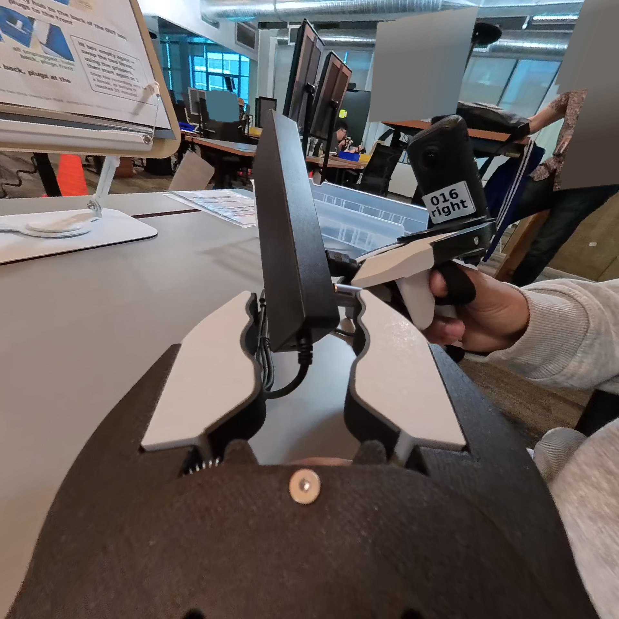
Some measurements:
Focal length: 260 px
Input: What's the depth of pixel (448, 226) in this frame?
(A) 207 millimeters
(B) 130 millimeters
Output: (A) 207 millimeters
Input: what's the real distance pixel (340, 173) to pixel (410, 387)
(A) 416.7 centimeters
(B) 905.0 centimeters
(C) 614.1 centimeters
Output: (A) 416.7 centimeters
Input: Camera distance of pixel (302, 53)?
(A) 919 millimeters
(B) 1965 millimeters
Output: (A) 919 millimeters
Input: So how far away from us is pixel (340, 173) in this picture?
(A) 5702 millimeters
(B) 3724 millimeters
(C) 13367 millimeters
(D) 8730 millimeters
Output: (B) 3724 millimeters
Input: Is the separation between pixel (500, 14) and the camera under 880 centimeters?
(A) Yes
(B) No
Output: (A) Yes
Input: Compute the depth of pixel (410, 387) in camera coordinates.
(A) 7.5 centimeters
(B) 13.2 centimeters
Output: (A) 7.5 centimeters
